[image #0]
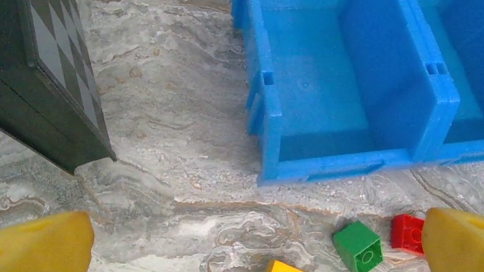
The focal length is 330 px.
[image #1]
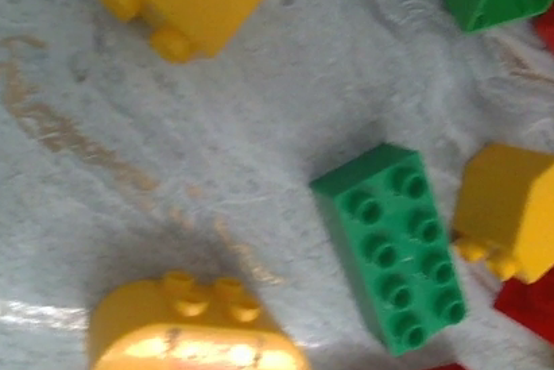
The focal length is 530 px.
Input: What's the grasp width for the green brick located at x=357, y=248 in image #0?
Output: Around 42 mm, I'd say.
